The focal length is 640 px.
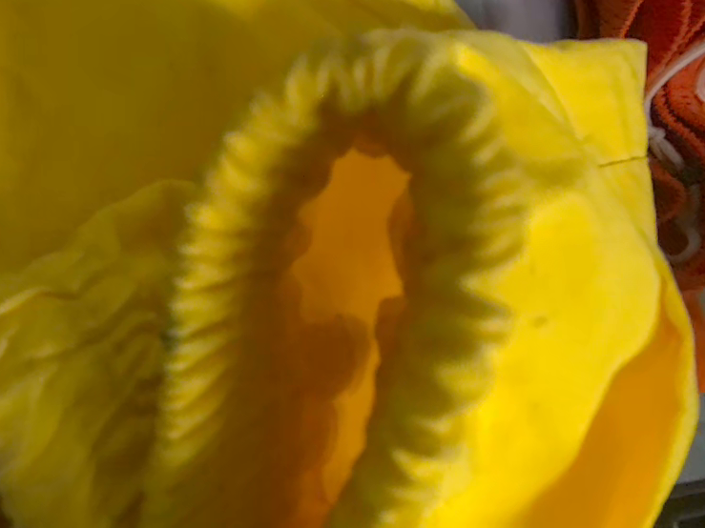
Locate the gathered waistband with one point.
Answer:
(360,373)

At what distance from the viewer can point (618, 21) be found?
1.209ft

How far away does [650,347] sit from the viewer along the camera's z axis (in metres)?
0.18

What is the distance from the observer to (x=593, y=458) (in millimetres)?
162

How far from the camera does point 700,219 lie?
418mm

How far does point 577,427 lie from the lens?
0.510 feet

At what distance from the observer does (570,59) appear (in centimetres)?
23.1
